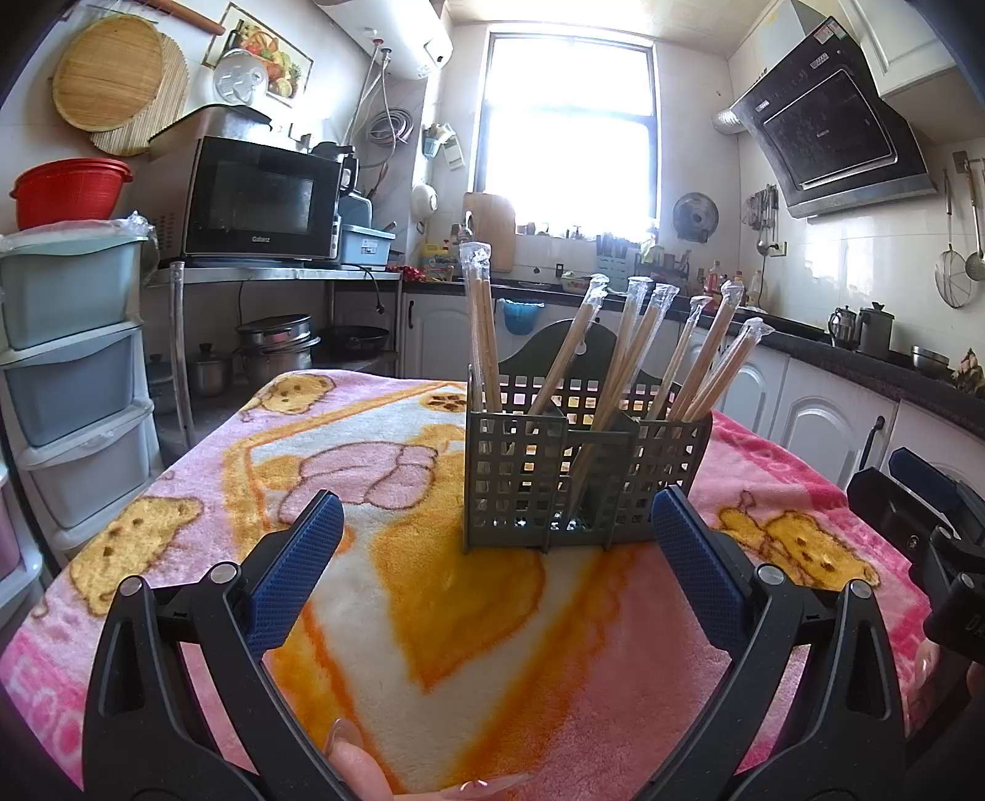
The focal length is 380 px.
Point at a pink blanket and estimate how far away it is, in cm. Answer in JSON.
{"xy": [569, 666], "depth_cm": 16.2}
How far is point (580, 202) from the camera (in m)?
2.02
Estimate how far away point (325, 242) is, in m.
0.82
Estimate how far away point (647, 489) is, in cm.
25.8
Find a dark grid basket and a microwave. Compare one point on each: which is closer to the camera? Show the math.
Dark grid basket: pixel (518, 457), depth ≈ 24.1 cm
Microwave: pixel (213, 196), depth ≈ 53.6 cm
Comparison: 24.1 < 53.6
Closer: dark grid basket
